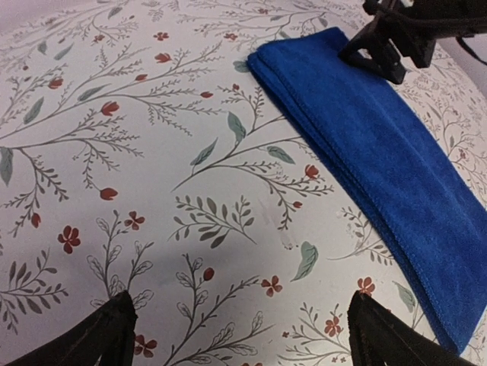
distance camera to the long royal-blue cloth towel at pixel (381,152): 20 cm.
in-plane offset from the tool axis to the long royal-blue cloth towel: 12 cm right, then 2 cm up.
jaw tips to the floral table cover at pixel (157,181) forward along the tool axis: 9 cm.
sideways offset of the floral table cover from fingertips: 6 cm left.
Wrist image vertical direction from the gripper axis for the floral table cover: Up.
